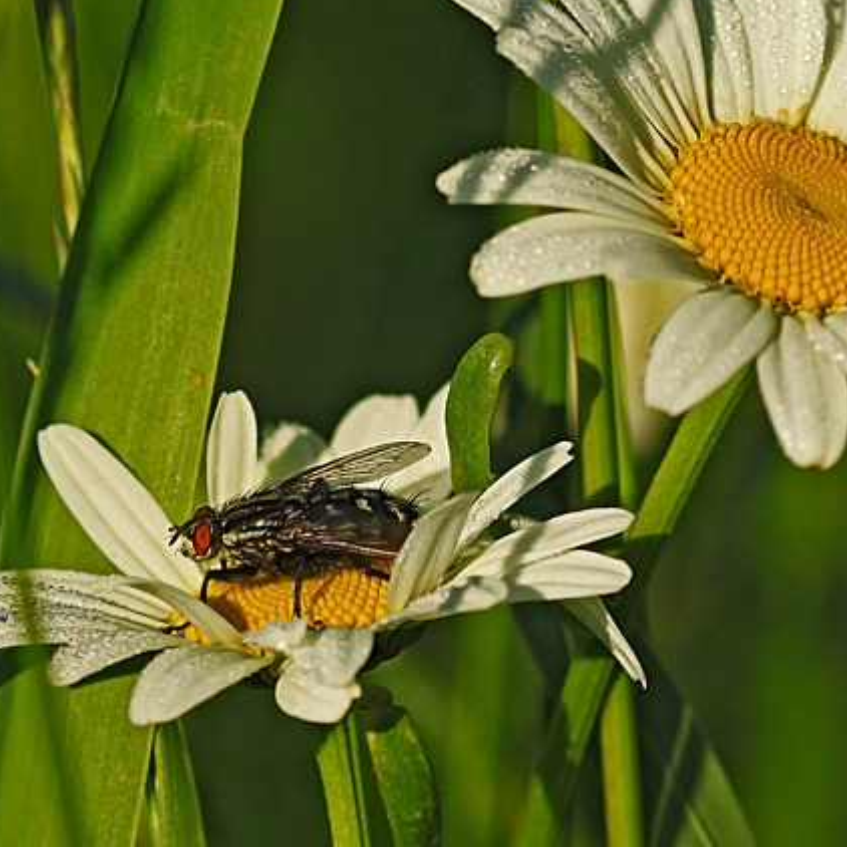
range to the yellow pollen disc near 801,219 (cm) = 16
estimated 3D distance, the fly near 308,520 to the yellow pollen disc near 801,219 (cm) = 3
